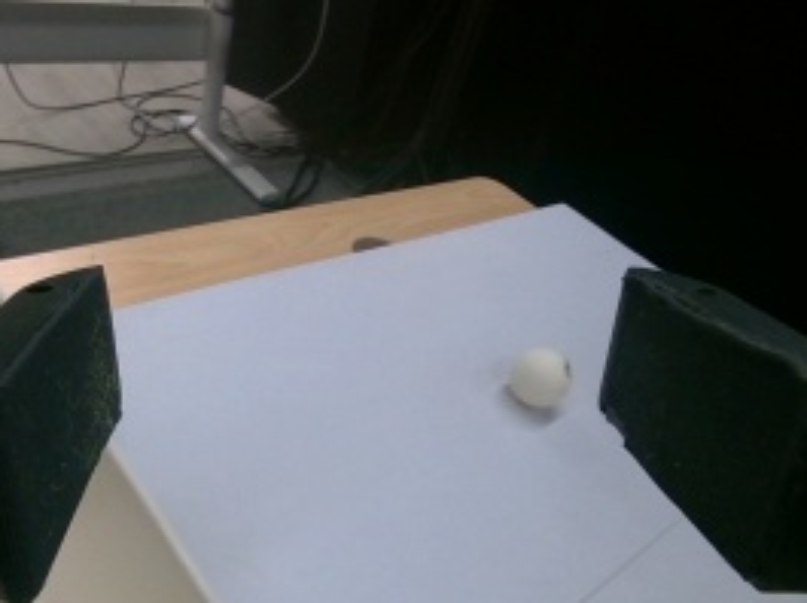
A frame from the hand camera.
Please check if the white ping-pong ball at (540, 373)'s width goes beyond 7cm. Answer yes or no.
no
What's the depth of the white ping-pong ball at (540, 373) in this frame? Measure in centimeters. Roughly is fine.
43cm
